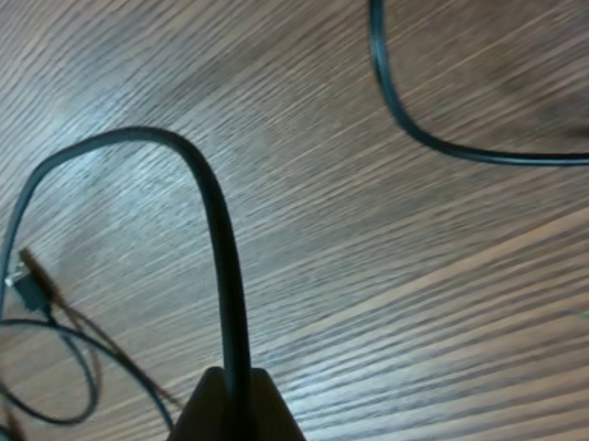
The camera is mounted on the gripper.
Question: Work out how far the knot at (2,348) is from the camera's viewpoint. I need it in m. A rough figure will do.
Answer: 0.27 m, roughly.

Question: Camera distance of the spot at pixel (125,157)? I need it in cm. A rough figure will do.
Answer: It's 19 cm away.

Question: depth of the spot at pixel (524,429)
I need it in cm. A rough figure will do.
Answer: Somewhere near 19 cm.

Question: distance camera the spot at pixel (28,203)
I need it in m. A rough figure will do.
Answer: That's 0.22 m.

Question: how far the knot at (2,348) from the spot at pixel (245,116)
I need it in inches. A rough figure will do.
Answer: Estimated: 8 in.

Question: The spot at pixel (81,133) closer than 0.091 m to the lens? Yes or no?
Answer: no

